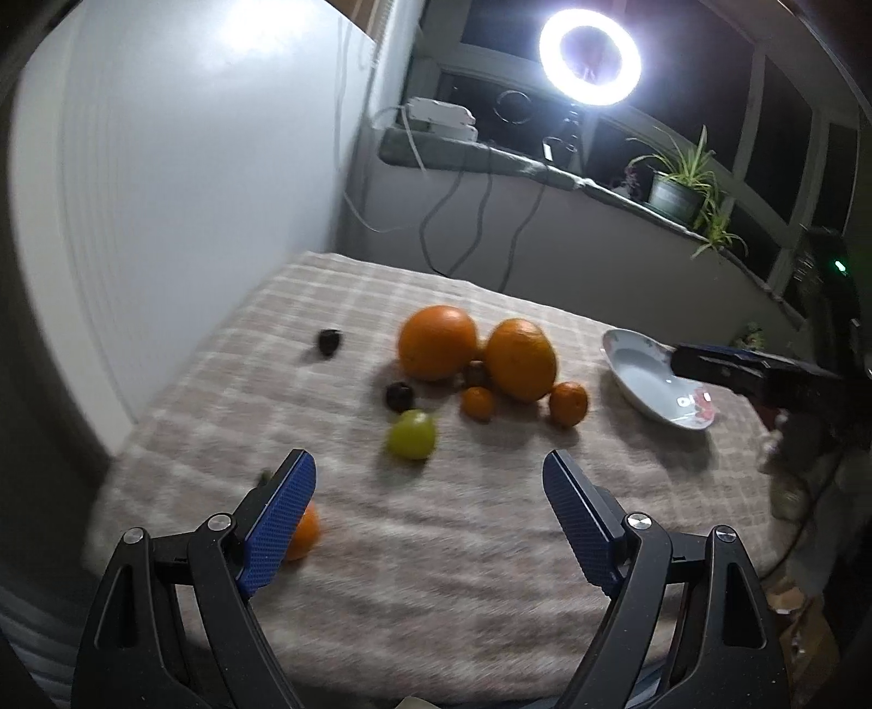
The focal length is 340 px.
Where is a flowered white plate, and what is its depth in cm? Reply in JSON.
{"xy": [673, 400], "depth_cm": 34.3}
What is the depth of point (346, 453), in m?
0.22
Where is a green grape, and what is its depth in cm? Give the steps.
Position in the image: (413, 434)
Edges: (403, 457), (425, 413)
Size in the image = √((425 - 403)² + (457 - 413)²) = 49 px
Physical size ≈ 3.3 cm
Distance from the camera = focal length × physical size / size in the image = 340 × 3.3 / 49 = 22.9 cm
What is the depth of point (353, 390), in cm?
26.6
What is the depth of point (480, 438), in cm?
25.3
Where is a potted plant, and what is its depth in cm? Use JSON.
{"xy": [685, 185], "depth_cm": 56.2}
